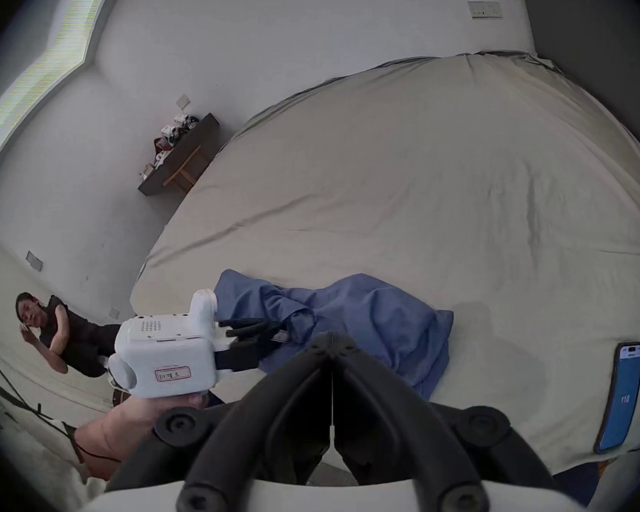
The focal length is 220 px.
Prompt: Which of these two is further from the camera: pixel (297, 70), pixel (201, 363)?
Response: Looks like pixel (297, 70).

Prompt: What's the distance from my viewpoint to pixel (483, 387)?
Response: 17.1cm, roughly.

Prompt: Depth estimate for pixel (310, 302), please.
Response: Approximately 32.0cm.

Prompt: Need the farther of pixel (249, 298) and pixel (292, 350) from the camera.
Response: Pixel (249, 298) is further away.

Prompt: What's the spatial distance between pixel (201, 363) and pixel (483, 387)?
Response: ~30.7cm

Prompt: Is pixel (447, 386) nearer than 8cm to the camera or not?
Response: no

